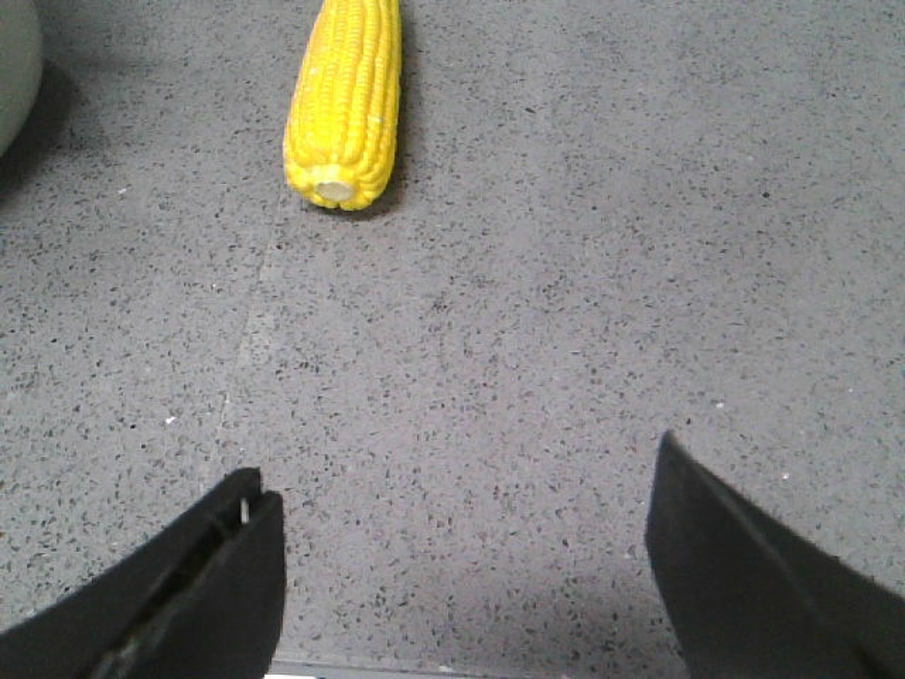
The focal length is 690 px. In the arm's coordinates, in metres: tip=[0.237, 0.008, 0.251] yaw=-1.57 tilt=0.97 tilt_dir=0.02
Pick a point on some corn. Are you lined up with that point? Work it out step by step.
Corn: pixel (341, 128)
Spot straight below the gripper: (481, 663)
Offset right in the picture: about -0.054 m
Offset up in the picture: about 0.209 m
Picture right, in the arm's axes = (cos(yaw), sin(yaw)) = (cos(-1.57), sin(-1.57)) = (0.001, -1.000)
Picture up, in the arm's axes = (-sin(yaw), cos(yaw)) = (1.000, 0.001)
Move = offset right * picture right + offset up * picture up = -0.054 * (0.001, -1.000) + 0.209 * (1.000, 0.001) = (0.209, 0.054) m
Goal = tip + move = (0.237, 0.008) + (0.209, 0.054) = (0.446, 0.062) m
Distance to move = sqrt(0.209^2 + 0.054^2) = 0.216 m
Lined up (within 0.02 m)? 0.216 >= 0.02, so no
